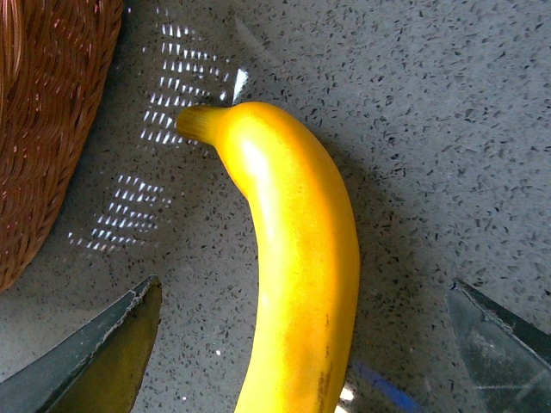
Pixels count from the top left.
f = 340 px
Prompt: How far should you strafe to line up with the banana? I need it in cm.
Response: Left by 0.6 cm

Prompt: Required end-effector translation to the wicker basket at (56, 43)? I need it in cm.
Response: Left by 10.1 cm, then up by 5.9 cm, then forward by 8.3 cm

Prompt: Give the vertical distance between the gripper's pointing direction and the banana in the hand-mounted camera view. I need it in cm.
Response: Up by 2.2 cm

Prompt: How much further along its pointing direction must the tool tip go to reach the level of the banana? I need it in cm.
Response: 3.7 cm

